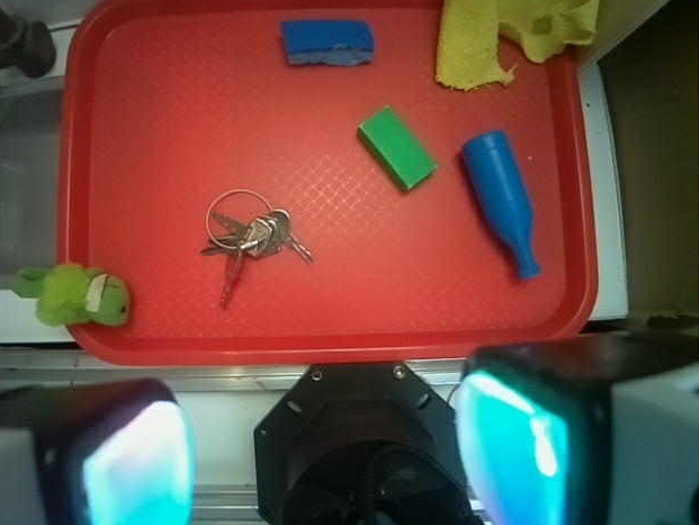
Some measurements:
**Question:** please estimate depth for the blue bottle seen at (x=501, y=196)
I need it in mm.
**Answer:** Estimated at 293 mm.

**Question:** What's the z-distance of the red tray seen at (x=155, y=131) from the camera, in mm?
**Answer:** It's 304 mm away.

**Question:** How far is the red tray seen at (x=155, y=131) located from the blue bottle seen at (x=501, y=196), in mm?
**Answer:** Around 290 mm.

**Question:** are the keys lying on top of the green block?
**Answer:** No, the keys are on the tray, away from the green block.

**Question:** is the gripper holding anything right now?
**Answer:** no, nothing

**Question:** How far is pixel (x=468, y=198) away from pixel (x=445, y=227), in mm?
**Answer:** It's about 32 mm.

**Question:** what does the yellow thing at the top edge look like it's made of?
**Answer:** fabric, like a cleaning cloth

